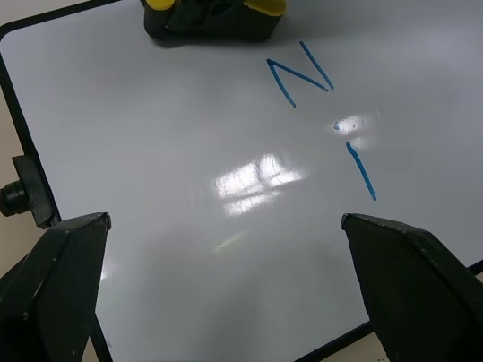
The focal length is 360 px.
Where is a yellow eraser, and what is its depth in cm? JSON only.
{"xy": [213, 4], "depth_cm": 15.4}
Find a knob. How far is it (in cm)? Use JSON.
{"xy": [13, 197], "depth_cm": 15.0}
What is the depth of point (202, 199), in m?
0.160
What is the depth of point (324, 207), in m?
0.163
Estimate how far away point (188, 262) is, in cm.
15.3
